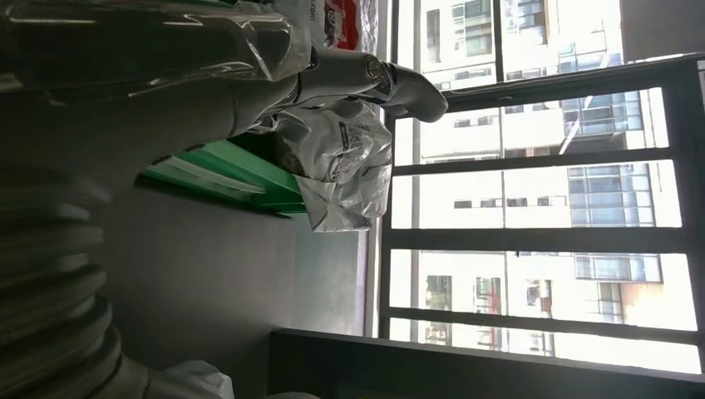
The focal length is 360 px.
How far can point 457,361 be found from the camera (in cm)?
35.8

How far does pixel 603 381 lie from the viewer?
29.5 cm

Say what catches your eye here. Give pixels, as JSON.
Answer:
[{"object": "delivery box", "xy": [224, 166]}]
